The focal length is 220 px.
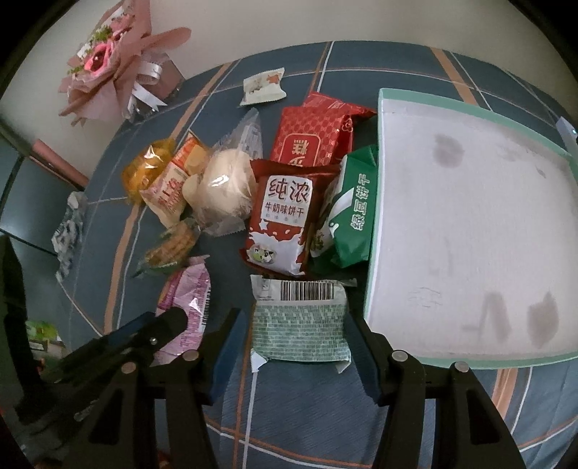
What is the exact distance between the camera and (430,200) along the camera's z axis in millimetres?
147

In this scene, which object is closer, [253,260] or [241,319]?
[241,319]

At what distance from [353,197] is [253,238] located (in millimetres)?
70

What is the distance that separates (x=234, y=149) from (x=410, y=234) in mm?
143

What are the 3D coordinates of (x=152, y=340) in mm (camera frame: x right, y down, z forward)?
(-84, 51, 107)

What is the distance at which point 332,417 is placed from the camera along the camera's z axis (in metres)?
0.124

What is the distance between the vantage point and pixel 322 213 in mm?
144

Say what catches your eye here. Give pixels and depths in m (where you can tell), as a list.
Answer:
- green packet (300,318): 0.128 m
- tray (376,253)

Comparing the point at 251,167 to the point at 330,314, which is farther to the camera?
the point at 251,167

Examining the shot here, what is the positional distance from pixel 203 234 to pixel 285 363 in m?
0.138

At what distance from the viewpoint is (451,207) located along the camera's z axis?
140mm

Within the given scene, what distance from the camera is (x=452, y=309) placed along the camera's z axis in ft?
0.400

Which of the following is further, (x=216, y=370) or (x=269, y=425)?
(x=269, y=425)

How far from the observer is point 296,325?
12.8 cm

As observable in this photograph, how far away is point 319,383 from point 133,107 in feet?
1.876

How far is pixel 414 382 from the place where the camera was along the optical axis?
5.8cm

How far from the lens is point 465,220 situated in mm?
134

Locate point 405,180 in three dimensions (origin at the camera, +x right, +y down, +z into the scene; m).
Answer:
(0.092, -0.060, 0.157)
